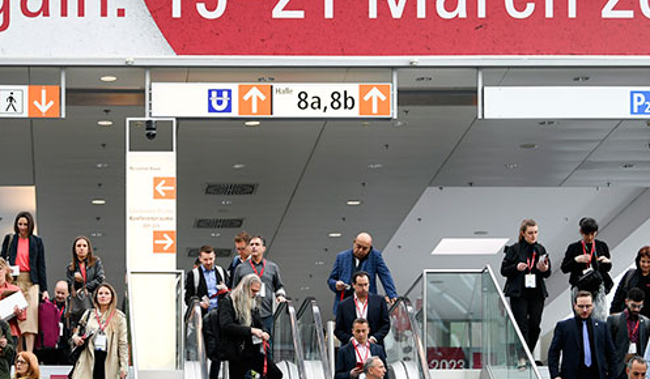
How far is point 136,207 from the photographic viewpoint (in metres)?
23.5

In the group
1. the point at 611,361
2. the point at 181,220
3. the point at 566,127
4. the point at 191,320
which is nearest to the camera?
the point at 611,361

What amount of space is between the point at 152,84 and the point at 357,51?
2.53 m

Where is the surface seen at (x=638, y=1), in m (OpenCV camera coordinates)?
(3.82, -2.29, 23.74)

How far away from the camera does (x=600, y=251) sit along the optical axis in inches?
769

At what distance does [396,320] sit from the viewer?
20.6 meters

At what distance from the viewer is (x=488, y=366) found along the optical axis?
20409 mm

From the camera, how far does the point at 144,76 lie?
23.6m

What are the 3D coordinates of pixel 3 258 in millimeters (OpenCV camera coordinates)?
(-3155, 672, 18771)

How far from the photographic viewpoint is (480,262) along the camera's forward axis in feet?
131

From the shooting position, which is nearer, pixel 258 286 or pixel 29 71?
pixel 258 286

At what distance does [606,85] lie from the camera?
77.5 feet

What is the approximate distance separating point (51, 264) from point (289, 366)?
57.8 ft

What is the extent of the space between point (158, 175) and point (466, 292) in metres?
4.60

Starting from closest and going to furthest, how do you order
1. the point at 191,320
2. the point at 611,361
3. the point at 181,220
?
the point at 611,361 < the point at 191,320 < the point at 181,220

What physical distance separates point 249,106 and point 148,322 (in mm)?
3181

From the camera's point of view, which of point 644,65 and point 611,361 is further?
point 644,65

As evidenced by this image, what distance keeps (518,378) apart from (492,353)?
61.8 inches

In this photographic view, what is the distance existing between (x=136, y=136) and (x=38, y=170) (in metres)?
5.91

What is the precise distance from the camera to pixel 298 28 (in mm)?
23432

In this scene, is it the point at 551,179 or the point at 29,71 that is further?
the point at 551,179

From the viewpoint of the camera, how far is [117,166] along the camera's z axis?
28.8 metres

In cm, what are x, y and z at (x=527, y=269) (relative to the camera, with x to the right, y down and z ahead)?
(207, 82, 1982)
